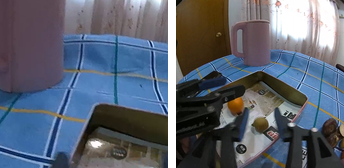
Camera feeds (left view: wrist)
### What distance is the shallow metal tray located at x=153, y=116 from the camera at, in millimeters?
Maybe 198mm.

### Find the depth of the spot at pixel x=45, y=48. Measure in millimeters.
The depth is 310mm.

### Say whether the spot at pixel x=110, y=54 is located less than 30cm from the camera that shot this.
No

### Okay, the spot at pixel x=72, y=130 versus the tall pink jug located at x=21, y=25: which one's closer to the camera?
It's the spot at pixel x=72, y=130.

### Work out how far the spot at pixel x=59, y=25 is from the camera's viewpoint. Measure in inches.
12.5in, roughly.

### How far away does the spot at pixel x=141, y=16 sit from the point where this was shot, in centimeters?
The spot at pixel x=141, y=16 sits about 179.5cm away.

